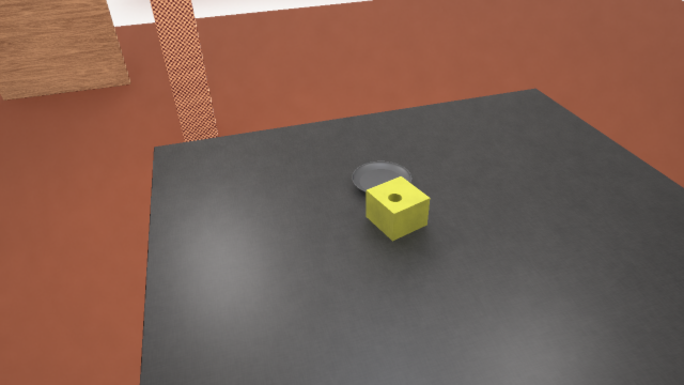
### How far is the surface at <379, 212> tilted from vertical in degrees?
0

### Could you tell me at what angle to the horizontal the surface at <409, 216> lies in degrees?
90

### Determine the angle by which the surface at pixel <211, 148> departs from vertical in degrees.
90

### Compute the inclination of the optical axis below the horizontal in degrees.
36

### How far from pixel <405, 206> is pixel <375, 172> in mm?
233

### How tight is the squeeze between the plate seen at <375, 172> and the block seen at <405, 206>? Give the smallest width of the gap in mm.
16

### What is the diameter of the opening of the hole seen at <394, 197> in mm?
29

